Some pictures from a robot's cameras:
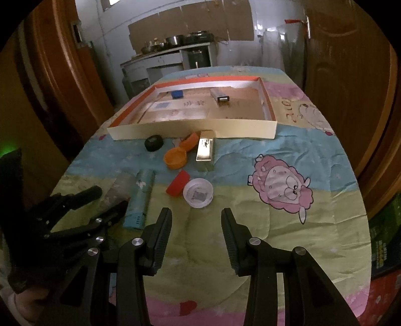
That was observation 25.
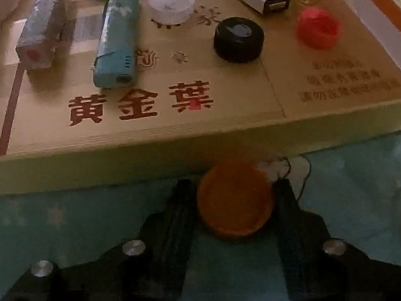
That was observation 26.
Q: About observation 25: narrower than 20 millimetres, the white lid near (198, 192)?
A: Nope.
